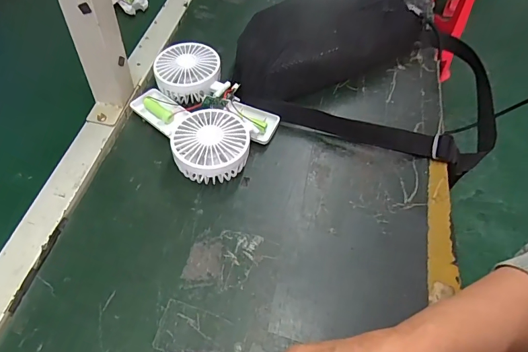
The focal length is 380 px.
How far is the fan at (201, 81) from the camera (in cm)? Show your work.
Endpoints: (154, 60), (278, 123)
Real size ≈ 18.0 cm
Size in the image = √((278 − 154)² + (123 − 60)²) = 139 px
Depth = focal length × real size / size in the image = 380 × 18.0 / 139 = 49.2 cm
